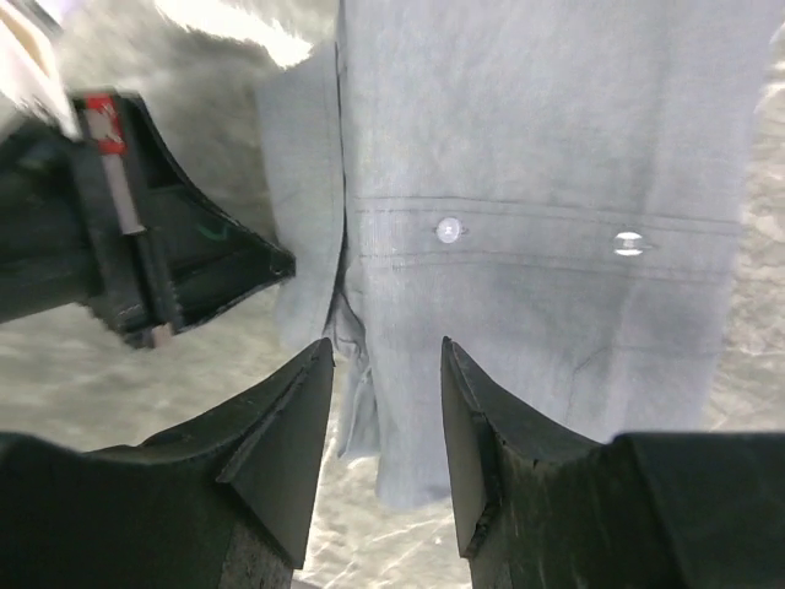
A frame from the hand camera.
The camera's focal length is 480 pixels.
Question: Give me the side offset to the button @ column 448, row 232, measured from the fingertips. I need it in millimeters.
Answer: 25 millimeters right, roughly.

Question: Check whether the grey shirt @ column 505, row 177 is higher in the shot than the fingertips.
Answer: Yes.

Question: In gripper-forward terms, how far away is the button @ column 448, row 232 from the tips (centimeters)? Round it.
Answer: The button @ column 448, row 232: 8 centimeters.

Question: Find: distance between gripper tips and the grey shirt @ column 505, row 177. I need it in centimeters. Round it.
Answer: Looks like 11 centimeters.

